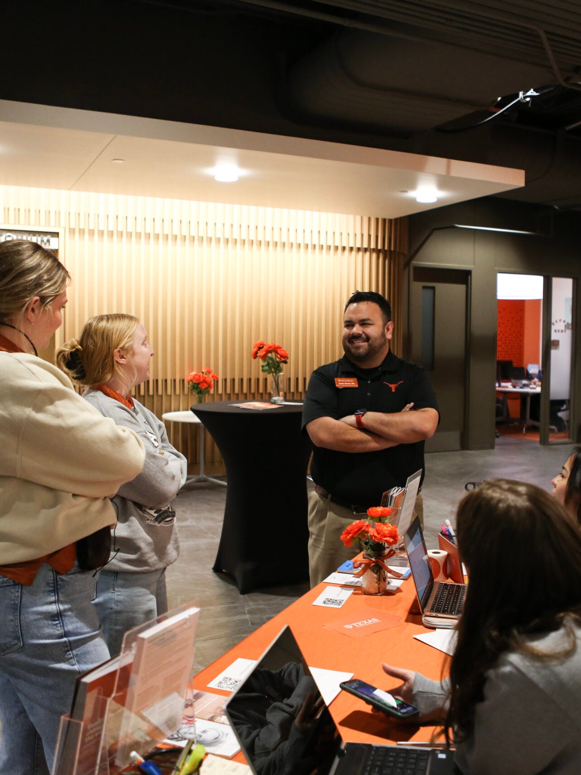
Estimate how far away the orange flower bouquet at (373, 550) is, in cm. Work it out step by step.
Edges: (371, 507), (371, 594)
Physical size ≈ 29.2 cm
Apparent size = 594 - 507 = 87 px
Focal length ≈ 740 px
Depth = focal length · physical size / apparent size = 740 · 29.2 / 87 = 248.4 cm
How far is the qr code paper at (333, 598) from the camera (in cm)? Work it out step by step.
Edges: (312, 604), (354, 588)
Physical size ≈ 14.7 cm
Apparent size = √((354 - 312)² + (604 - 588)²) = 45 px
Depth = focal length · physical size / apparent size = 740 · 14.7 / 45 = 241.7 cm
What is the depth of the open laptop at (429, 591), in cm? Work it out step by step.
Edges: (418, 518), (443, 628)
Physical size ≈ 34.8 cm
Apparent size = √((443 - 418)² + (628 - 518)²) = 113 px
Depth = focal length · physical size / apparent size = 740 · 34.8 / 113 = 227.9 cm
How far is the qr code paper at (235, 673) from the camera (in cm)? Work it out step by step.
Edges: (207, 685), (257, 661)
Physical size ≈ 13.7 cm
Apparent size = √((257 - 207)² + (685 - 661)²) = 55 px
Depth = focal length · physical size / apparent size = 740 · 13.7 / 55 = 184.3 cm
